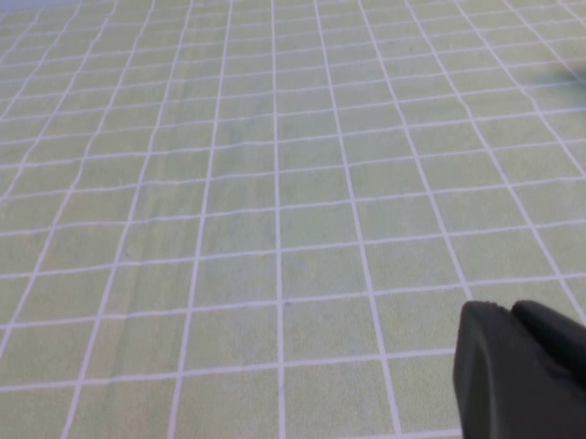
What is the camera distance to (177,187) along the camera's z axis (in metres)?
0.393

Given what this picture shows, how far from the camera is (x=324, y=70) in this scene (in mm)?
511

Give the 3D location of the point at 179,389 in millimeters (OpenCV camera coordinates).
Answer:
(-54, 76, 271)

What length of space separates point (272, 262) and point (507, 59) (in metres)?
0.322

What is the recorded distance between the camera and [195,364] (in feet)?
0.920

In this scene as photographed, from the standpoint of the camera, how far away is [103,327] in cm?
30.2

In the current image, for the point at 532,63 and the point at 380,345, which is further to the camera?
the point at 532,63

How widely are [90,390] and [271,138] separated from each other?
0.768 feet

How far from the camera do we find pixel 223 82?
505 mm

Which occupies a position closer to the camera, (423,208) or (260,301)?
(260,301)

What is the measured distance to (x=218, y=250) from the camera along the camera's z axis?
34.1 cm

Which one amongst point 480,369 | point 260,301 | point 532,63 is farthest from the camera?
point 532,63

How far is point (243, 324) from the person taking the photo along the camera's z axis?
297mm

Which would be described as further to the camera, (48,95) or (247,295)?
(48,95)

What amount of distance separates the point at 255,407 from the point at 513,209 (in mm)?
206

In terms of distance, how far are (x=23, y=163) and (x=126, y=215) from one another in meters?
0.116

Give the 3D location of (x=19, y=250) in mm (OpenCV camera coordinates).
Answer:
(-170, 11, 353)

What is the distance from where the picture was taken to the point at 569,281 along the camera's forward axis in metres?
0.306

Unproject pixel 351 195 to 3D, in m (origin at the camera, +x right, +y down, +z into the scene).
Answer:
(0.041, -0.025, 0.374)

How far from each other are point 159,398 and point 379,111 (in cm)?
29.0

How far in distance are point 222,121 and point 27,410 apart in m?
0.268

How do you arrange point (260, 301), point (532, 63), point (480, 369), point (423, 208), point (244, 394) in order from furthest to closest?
1. point (532, 63)
2. point (423, 208)
3. point (260, 301)
4. point (244, 394)
5. point (480, 369)

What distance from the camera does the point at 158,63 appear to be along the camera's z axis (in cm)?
54.3
